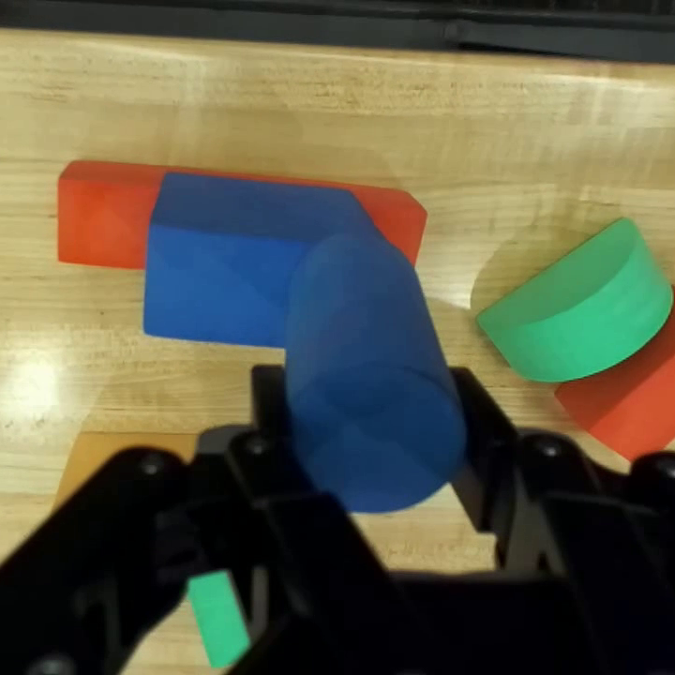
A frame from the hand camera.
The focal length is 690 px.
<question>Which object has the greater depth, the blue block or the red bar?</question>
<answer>red bar</answer>
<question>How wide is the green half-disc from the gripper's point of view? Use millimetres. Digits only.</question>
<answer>53</answer>
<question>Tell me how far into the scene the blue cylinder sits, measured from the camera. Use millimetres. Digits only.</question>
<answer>137</answer>
